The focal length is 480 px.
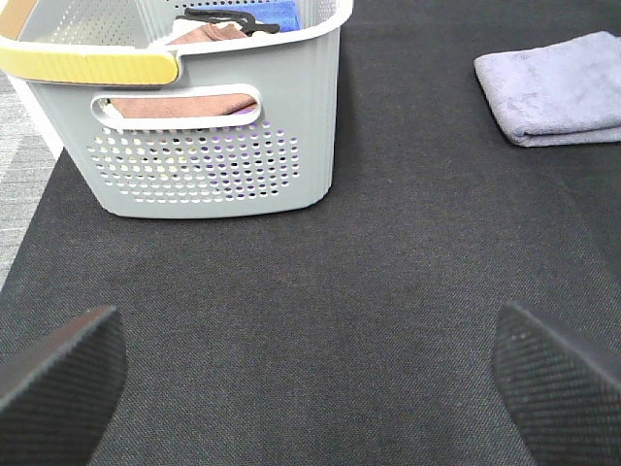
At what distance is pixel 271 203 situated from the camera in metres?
0.443

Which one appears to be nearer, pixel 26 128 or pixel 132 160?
pixel 132 160

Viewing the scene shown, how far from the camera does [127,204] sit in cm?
44.1

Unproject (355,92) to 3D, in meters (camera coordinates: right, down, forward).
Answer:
(0.056, -0.143, 0.578)

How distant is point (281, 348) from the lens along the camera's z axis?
375 mm

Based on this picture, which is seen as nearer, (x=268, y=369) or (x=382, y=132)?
(x=268, y=369)

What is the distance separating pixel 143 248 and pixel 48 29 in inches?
7.89

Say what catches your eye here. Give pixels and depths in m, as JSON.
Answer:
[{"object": "towel", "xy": [558, 87], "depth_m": 0.527}]

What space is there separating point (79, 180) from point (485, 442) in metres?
0.445

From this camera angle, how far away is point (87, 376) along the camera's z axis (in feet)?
0.320

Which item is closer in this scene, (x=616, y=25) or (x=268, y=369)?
(x=268, y=369)

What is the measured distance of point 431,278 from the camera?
1.343ft

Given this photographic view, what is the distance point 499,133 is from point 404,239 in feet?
0.609

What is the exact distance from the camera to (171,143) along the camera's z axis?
37.3 centimetres

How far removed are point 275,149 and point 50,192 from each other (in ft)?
0.867

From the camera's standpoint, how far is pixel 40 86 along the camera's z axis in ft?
1.082

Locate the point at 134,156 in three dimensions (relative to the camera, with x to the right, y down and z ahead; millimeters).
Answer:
(-140, -44, 386)

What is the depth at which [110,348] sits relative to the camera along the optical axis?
107mm
